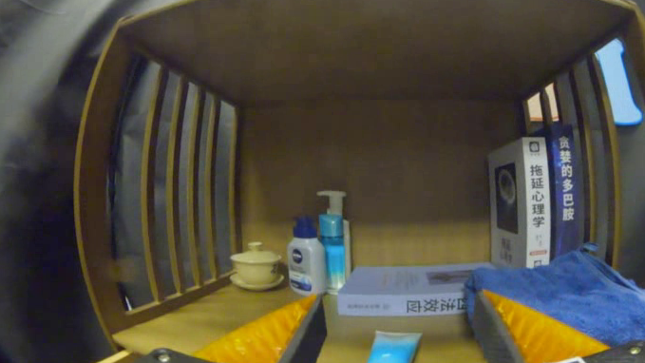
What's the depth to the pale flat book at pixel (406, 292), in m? 0.389 meters.
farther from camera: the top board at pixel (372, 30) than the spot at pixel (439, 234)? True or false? False.
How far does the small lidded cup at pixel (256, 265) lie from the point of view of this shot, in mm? 513 millimeters.
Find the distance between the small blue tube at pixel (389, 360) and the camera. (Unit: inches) 8.4 inches.
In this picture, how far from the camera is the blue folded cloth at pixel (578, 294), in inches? 8.5 inches.
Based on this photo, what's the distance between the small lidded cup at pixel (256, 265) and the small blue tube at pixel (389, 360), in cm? 34.2 centimeters.
